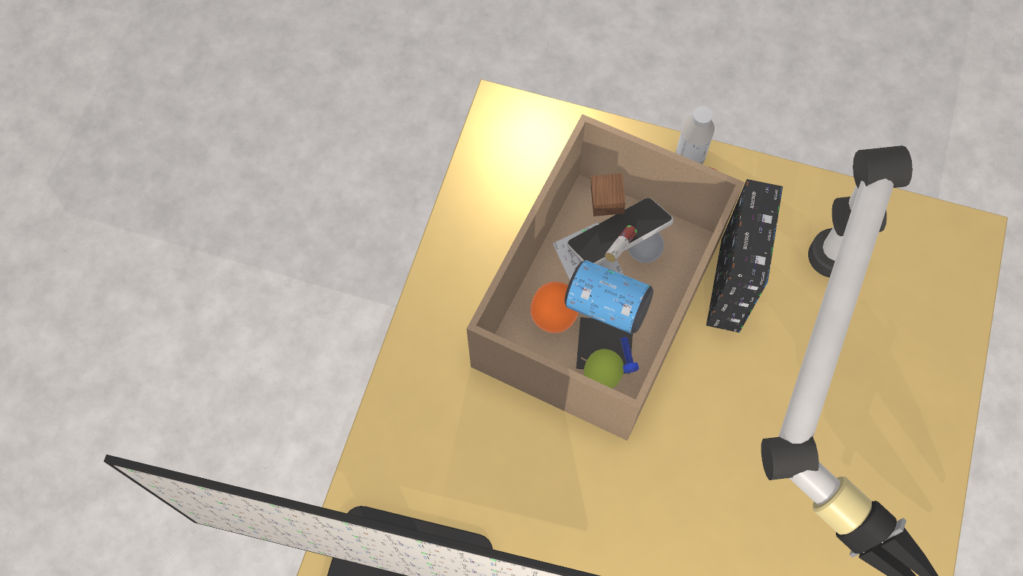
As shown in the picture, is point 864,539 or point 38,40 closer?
point 864,539

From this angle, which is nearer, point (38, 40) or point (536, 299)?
point (536, 299)

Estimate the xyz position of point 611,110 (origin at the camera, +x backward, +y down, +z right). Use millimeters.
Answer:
(-2753, -445, 250)

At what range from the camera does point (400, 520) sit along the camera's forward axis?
1575 mm

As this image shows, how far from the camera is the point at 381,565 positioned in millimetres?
1425

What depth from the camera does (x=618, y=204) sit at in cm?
163.3

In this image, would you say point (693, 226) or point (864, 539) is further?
point (693, 226)

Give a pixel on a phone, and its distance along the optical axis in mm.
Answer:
[613, 227], 1657 mm

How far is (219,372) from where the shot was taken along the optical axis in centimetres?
249.4

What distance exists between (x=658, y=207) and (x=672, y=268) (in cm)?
11.7

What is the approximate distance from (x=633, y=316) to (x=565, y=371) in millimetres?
128

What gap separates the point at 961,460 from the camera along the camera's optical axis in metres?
1.62

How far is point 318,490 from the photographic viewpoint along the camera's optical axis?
2392mm

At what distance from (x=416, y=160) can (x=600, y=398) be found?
132.3 centimetres

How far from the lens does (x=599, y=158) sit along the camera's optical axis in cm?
171.7

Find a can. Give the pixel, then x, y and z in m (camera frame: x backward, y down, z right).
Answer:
(609, 297), at (-1.542, 0.013, 0.137)

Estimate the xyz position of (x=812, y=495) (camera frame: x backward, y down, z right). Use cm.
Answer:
(-144.8, 27.4, 39.6)

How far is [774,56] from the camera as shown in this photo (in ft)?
9.23

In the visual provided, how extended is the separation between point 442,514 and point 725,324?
0.51m
